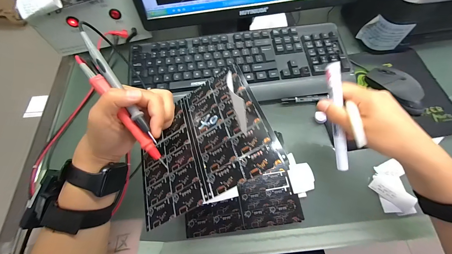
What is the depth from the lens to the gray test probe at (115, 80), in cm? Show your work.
Edges: (88, 23), (142, 131)
True size across the view ≈ 13.4 cm
Size in the image = √((142 − 88)² + (131 − 23)²) = 121 px
Focal length ≈ 210 px
Distance = focal length × true size / size in the image = 210 × 13.4 / 121 = 23.3 cm
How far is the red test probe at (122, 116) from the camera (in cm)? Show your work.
Edges: (78, 55), (164, 166)
True size across the view ≈ 15.6 cm
Size in the image = √((164 − 78)² + (166 − 55)²) = 140 px
Distance = focal length × true size / size in the image = 210 × 15.6 / 140 = 23.4 cm
